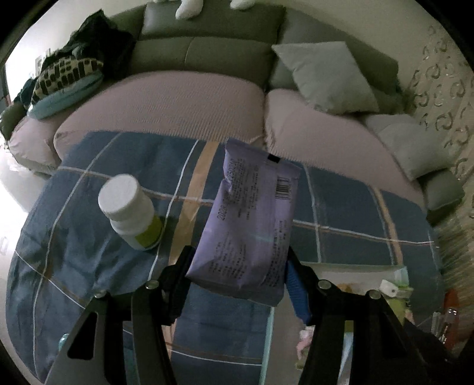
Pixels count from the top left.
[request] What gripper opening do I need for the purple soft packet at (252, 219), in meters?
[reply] 0.052 m
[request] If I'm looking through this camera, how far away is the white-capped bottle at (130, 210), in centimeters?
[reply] 15.7 cm
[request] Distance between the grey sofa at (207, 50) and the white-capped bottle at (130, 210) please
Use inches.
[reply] 33.6 in
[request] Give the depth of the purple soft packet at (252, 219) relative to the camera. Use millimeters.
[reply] 111 mm
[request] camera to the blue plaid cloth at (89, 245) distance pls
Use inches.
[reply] 7.9 in
